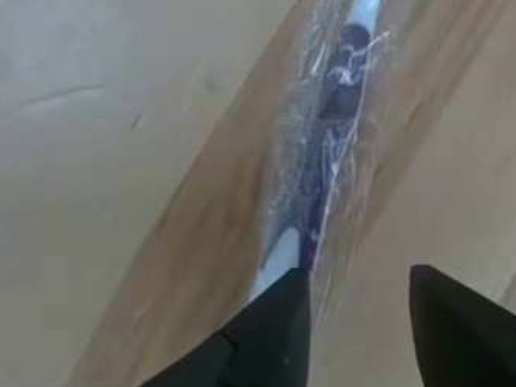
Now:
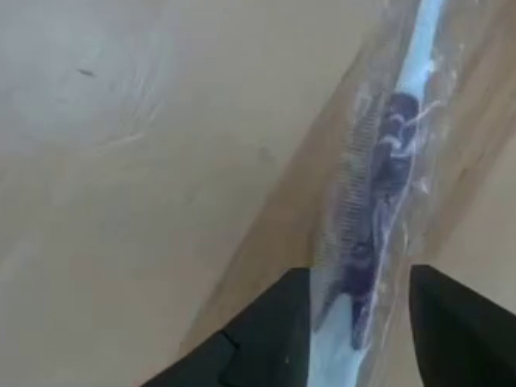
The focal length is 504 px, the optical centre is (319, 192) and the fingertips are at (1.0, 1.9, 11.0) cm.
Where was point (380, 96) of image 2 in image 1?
[330, 27]
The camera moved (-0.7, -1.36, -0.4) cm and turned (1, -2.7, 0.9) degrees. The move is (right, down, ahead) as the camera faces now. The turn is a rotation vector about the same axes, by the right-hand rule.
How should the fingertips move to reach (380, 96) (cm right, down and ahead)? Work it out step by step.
Match in image 1: (330, 27)
Lens distortion: small
Corrected for the turn = (330, 27) rotated by (-1, 2.7, -0.9) degrees = (351, 36)
Disparity in y = 36 - 96 = -60 px
Pixels from centre = 36 - 192 = -156 px
Depth = (focal length * move down - pixels from centre * move ahead) / disparity = (504 * (-1.36) - (-156) * (-0.4)) / (-60) = (-685.44 - 62.4) / (-60) = -747.84 / (-60) = 12.5 cm
Right of the camera = (x - centre x) * depth / focal length = (380 - 319) * 12.5 / 504 = 1.5 cm
Down from the camera = (y - centre y) * depth / focal length = (96 - 192) * 12.5 / 504 = -2.4 cm
Offset = (right, down, depth) - fingertips = (1.5, -2.4, 12.5) - (1.0, 1.9, 11.0) = (0.5, -4.3, 1.5) cm
If I closed now, would that point be between the fingertips? no
